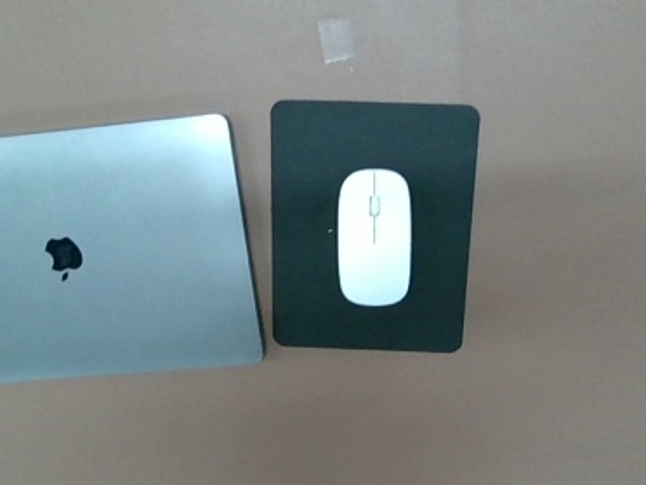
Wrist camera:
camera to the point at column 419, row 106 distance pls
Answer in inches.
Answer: 20.7 in
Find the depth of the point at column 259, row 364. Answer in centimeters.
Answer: 59.1 cm
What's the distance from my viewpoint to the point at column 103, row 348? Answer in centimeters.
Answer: 59.1 cm
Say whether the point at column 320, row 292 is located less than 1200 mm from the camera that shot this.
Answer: Yes
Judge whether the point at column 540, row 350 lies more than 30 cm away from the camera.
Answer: Yes
